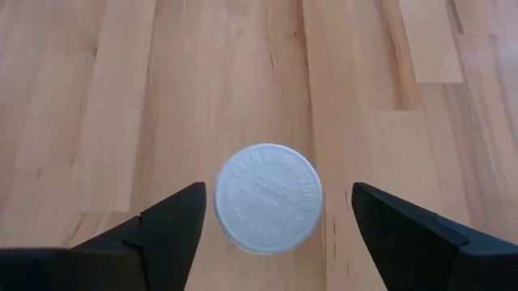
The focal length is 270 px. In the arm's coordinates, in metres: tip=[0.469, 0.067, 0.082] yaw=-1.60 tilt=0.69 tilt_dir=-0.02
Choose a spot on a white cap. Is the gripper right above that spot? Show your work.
White cap: at (269, 199)
Spot straight below the gripper: (281, 191)
Gap right in the image ≈ -0.005 m
Gap up in the image ≈ -0.004 m
Image right, in the arm's axes = (cos(yaw), sin(yaw)) = (cos(-1.60), sin(-1.60)) = (-0.029, -1.000)
Image up, in the arm's axes = (-sin(yaw), cos(yaw)) = (1.000, -0.029)
Move = gap right * image right + gap up * image up = -0.005 * (-0.029, -1.000) + (-0.004) * (1.000, -0.029) = (-0.004, 0.005) m
New position = tip + move = (0.469, 0.067) + (-0.004, 0.005) = (0.465, 0.072) m
Length of the move = sqrt((-0.004)^2 + 0.005^2) = 0.006 m
Lined up (within 0.02 m)? 0.006 < 0.02, so yes
